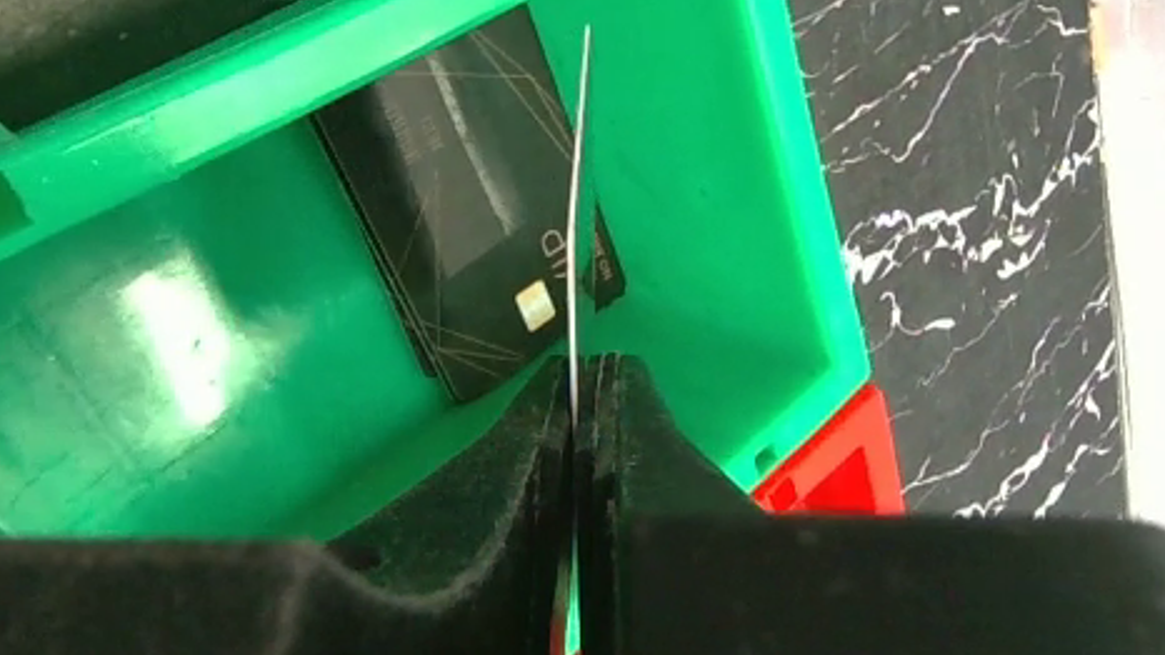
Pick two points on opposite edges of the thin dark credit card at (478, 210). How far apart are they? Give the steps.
Actual size ≈ 5.0 cm
Endpoints: (376, 255), (569, 171)
Size in the image = sqrt((569 - 376)^2 + (255 - 171)^2) = 210 px
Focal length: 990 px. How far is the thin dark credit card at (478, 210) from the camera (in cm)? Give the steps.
Distance from the camera = focal length * actual size / size in the image = 990 * 5.0 / 210 = 23.6 cm
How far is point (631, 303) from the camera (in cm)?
25.3
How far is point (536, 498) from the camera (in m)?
0.095
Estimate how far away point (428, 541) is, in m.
0.078
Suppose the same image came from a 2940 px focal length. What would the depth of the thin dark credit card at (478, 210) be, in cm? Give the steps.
Distance from the camera = focal length * actual size / size in the image = 2940 * 5.0 / 210 = 70.0 cm
